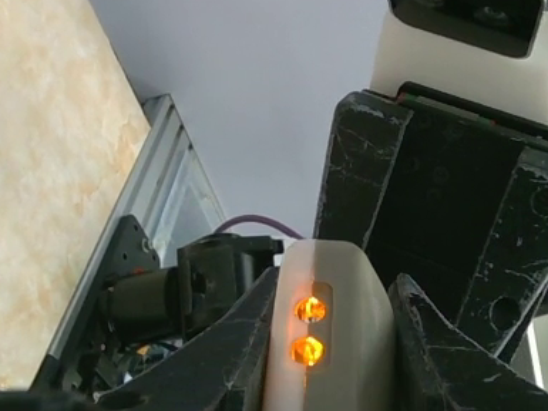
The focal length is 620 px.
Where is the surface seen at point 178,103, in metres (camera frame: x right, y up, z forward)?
(-0.114, 0.125, 0.767)

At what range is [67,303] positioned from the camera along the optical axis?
495mm

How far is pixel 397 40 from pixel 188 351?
0.124m

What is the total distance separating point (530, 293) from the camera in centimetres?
16.7

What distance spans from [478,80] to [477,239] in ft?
0.153

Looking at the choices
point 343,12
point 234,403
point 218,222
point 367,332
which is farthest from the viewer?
point 218,222

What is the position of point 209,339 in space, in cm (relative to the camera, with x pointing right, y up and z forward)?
(-1.0, -2.1, 10.0)

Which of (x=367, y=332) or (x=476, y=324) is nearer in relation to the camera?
(x=367, y=332)

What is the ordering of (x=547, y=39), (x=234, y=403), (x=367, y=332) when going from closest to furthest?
(x=234, y=403) < (x=367, y=332) < (x=547, y=39)

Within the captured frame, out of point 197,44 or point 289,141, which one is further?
point 289,141

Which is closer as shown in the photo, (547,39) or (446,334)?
(446,334)

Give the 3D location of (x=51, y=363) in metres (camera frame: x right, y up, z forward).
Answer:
(-0.158, -0.114, 0.458)

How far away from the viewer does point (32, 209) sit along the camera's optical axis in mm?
474

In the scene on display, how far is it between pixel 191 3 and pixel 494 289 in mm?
588

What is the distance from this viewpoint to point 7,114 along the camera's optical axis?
1.538 feet

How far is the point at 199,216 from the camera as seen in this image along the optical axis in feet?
2.582

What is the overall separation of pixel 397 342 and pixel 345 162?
0.083m

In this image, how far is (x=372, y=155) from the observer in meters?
0.176

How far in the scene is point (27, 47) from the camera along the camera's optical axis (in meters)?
0.509

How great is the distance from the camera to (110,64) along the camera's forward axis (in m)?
0.640

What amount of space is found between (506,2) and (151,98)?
654mm

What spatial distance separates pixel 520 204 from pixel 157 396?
12.2 centimetres

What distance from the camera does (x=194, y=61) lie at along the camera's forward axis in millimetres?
727
